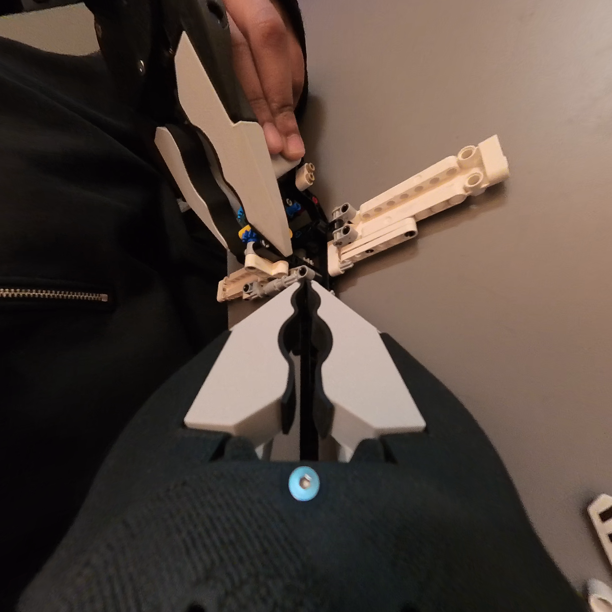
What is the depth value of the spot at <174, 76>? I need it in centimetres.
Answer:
13.4 centimetres
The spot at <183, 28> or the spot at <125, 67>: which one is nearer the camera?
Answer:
The spot at <183, 28>
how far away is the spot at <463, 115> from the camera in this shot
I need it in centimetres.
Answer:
13.2 centimetres
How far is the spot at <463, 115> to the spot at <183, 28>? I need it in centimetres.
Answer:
13.6 centimetres
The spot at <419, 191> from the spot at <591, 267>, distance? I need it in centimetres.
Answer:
7.7 centimetres
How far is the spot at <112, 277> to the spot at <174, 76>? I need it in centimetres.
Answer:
16.2 centimetres
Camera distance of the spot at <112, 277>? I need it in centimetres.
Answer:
22.1 centimetres
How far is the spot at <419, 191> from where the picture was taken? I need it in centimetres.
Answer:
13.5 centimetres
